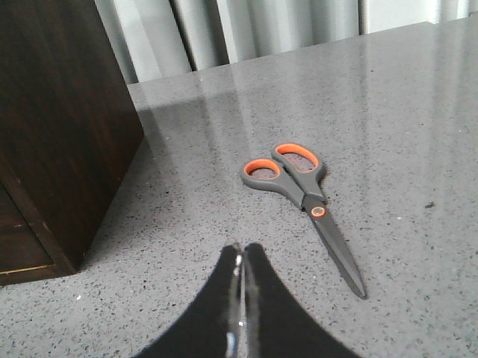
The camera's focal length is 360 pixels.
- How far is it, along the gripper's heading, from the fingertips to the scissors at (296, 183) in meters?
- 0.22 metres.
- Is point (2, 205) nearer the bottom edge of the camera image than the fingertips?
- No.
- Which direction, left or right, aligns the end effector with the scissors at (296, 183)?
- Right.
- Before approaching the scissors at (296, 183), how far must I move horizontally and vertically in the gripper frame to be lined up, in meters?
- Right 0.05 metres, down 0.06 metres.
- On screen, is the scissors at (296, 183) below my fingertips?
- No.
